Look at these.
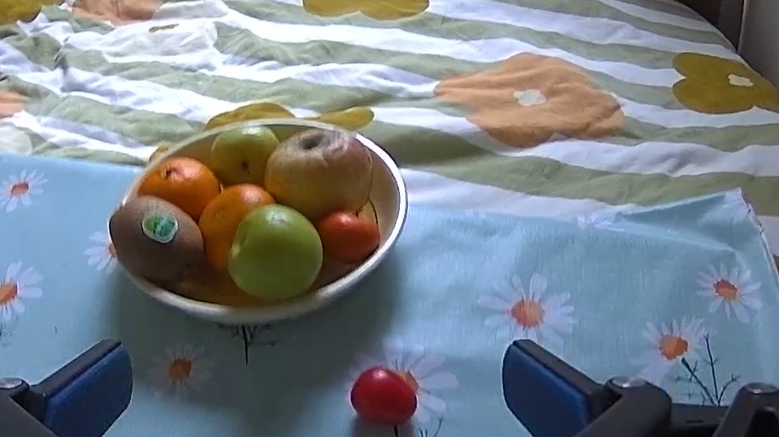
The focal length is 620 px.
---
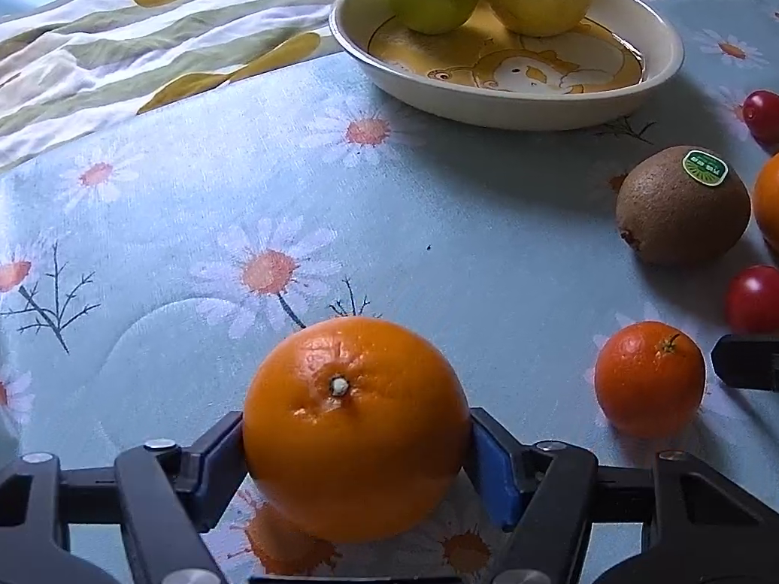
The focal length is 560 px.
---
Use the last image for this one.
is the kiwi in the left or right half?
Right.
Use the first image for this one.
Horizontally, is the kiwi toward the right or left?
Left.
